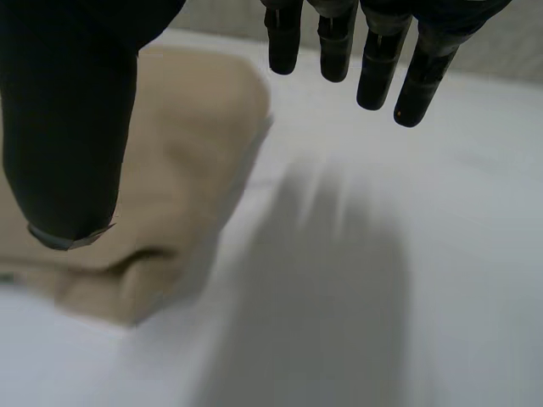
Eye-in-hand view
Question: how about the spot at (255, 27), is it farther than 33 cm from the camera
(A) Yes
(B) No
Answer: (A)

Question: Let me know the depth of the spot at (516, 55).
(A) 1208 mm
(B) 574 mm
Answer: (B)

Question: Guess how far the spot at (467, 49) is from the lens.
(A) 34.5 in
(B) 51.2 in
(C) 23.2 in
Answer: (C)

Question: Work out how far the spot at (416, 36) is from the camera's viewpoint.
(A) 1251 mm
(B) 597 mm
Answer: (B)

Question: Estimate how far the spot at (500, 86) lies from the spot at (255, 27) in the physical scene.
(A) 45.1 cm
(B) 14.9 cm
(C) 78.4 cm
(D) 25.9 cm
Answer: (A)

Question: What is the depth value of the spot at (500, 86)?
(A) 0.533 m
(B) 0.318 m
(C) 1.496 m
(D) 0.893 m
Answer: (A)

